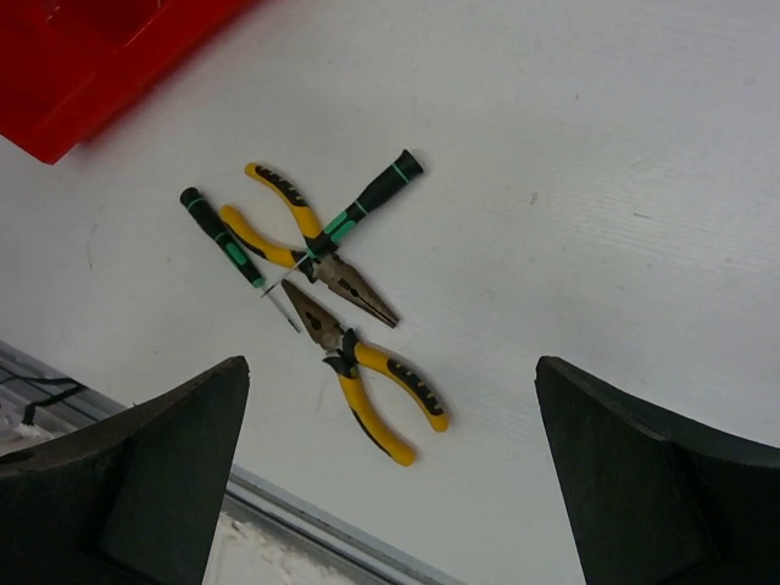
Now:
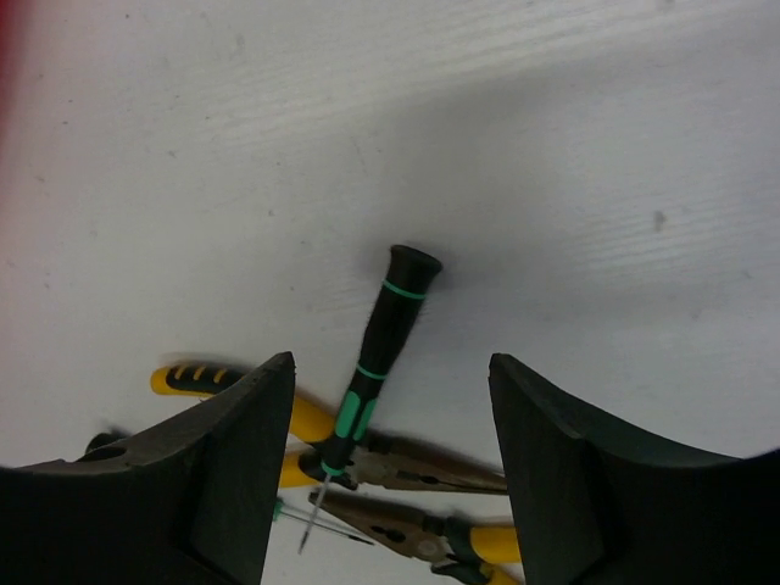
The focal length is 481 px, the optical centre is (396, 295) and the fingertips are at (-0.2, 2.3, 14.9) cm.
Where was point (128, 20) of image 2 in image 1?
out of view
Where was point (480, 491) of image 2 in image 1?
[376, 314]
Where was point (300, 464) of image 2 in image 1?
[291, 250]
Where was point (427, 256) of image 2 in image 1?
[417, 164]
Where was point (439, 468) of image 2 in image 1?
[362, 287]
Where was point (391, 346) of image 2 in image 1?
[379, 198]
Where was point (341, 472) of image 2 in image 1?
[312, 259]
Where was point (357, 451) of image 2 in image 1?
[327, 256]
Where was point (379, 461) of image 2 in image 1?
[334, 267]
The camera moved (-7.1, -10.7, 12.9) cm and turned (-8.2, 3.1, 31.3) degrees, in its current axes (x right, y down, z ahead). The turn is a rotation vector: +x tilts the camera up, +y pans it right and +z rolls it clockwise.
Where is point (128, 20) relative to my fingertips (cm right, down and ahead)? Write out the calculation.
Match in image 1: out of view, so can't triangulate
Depth by eye: about 17.1 cm
Right of the camera: about -9.7 cm
Down from the camera: about -9.9 cm
From the fingertips = (right, down, depth) - fingertips = (-9.7, -9.9, 17.1) - (-0.2, 2.3, 14.9) = (-9.5, -12.2, 2.2) cm
If I closed now, would that point be between the fingertips? no
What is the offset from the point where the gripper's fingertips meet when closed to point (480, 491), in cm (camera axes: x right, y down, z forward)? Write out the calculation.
Match in image 1: (376, 314)
Lens distortion: small
Without the rotation = (376, 314) rotated by (8.2, -3.1, -31.3) degrees = (345, 263)
Parallax in y = 263 - 491 = -228 px
Pixels from centre = 263 - 295 = -32 px
Depth = (focal length * move down - pixels from centre * move ahead) / parallax = (481 * (-10.7) - (-32) * 12.9) / (-228) = (-5146.7 - (-412.8)) / (-228) = -4733.9 / (-228) = 20.8 cm
Right of the camera = (x - centre x) * depth / focal length = (480 - 396) * 20.8 / 481 = 3.6 cm
Down from the camera = (y - centre y) * depth / focal length = (491 - 295) * 20.8 / 481 = 8.5 cm
From the fingertips = (right, down, depth) - fingertips = (3.6, 8.5, 20.8) - (-0.2, 2.3, 14.9) = (3.8, 6.2, 5.9) cm
If I closed now, would that point be between the fingertips? no
